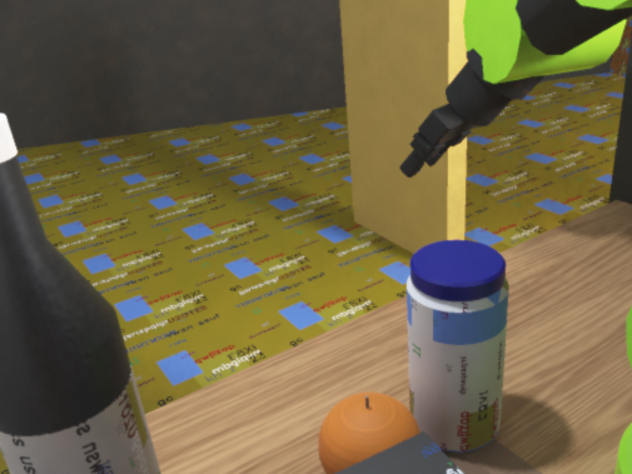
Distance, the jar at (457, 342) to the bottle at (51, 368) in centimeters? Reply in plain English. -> The jar at (457, 342) and the bottle at (51, 368) are 25.3 cm apart.
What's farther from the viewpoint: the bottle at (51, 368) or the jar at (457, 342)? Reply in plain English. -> Of the bottle at (51, 368) and the jar at (457, 342), the more distant from the viewpoint is the jar.
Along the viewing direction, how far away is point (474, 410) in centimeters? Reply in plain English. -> The depth at point (474, 410) is 45.6 cm.
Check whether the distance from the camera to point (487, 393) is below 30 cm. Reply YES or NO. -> NO
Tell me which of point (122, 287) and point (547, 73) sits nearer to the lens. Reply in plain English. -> For point (122, 287) versus point (547, 73), closer to the camera is point (547, 73).
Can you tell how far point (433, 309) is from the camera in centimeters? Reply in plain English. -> Point (433, 309) is at a depth of 42.4 cm.
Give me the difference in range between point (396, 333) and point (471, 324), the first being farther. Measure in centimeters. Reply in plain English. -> The distance from the camera to point (396, 333) exceeds that to point (471, 324) by 20.6 cm.
